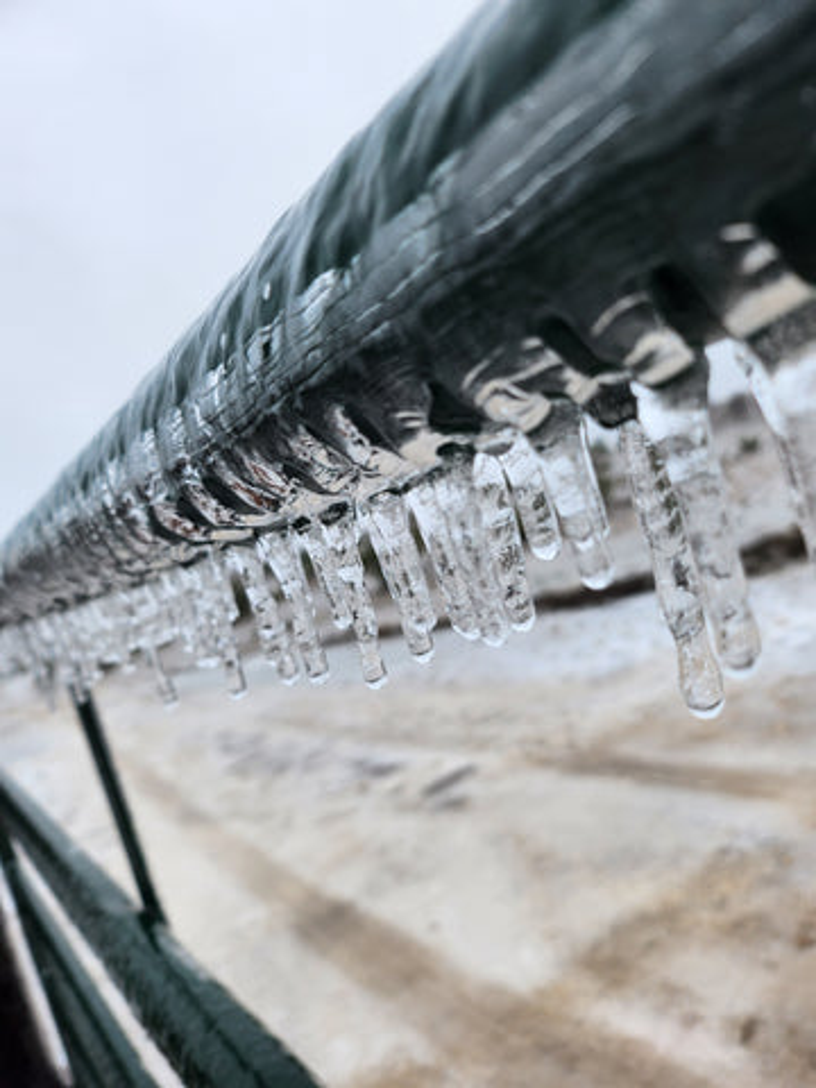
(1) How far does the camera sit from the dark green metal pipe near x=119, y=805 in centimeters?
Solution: 82.0 centimetres
